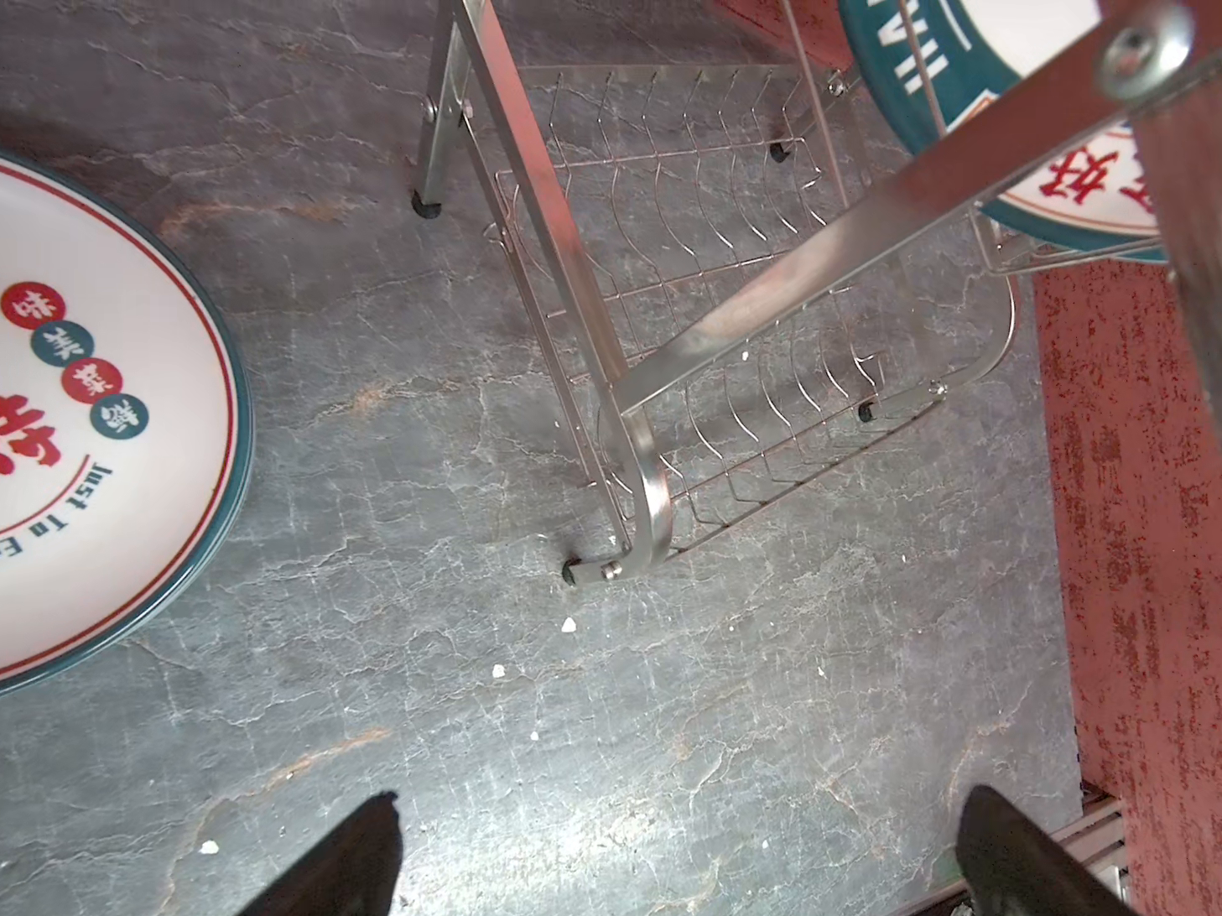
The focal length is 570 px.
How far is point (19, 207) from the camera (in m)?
0.224
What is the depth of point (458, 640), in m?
0.325
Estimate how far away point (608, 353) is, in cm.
22.4
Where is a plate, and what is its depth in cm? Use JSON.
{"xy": [63, 382], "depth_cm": 23.2}
